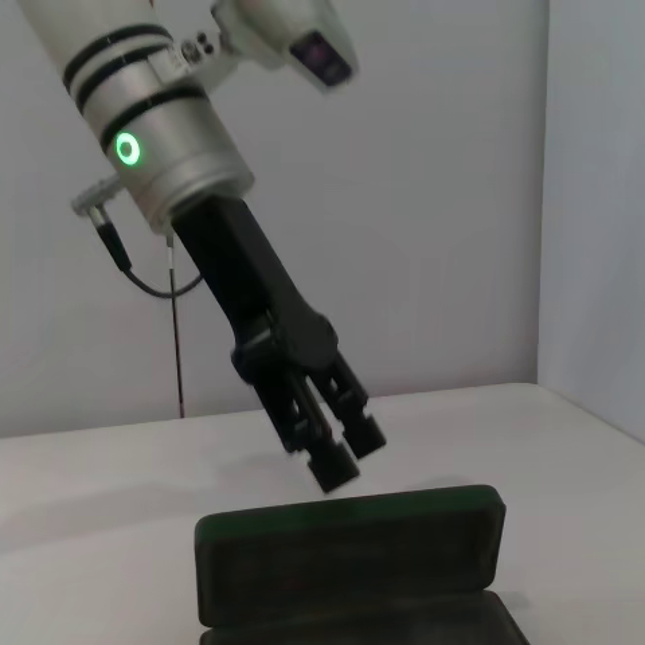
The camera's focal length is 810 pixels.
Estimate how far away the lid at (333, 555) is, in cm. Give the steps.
Physical size ~ 16.0 cm
Opposite edges: (197, 573), (501, 535)
Apparent size = sqrt((501 - 197)**2 + (573 - 535)**2) = 306 px
Distance = focal length * physical size / apparent size = 810 * 16.0 / 306 = 42.4 cm
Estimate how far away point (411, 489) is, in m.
0.62
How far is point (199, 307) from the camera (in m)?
0.75
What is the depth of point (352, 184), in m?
0.77
